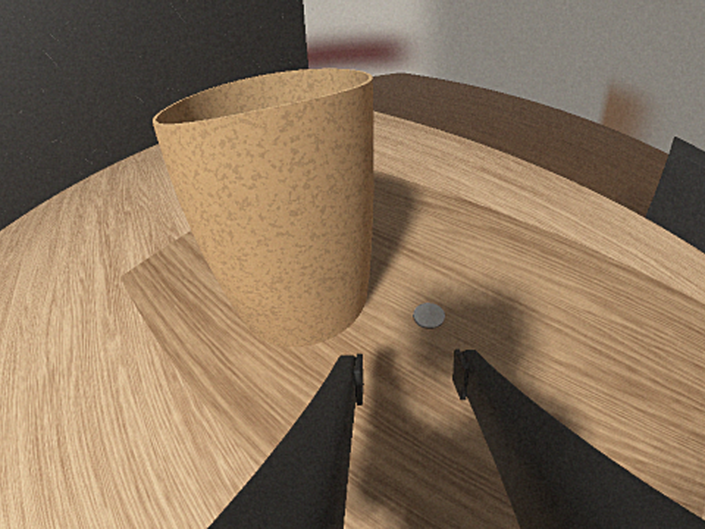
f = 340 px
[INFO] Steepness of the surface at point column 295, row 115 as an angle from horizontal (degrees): 90
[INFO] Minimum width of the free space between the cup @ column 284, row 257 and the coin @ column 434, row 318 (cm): 2.9
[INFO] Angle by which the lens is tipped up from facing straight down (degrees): 50
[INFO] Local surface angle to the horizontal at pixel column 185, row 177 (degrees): 88
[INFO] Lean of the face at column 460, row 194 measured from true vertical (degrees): 88
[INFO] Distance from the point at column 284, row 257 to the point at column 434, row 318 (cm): 9.6
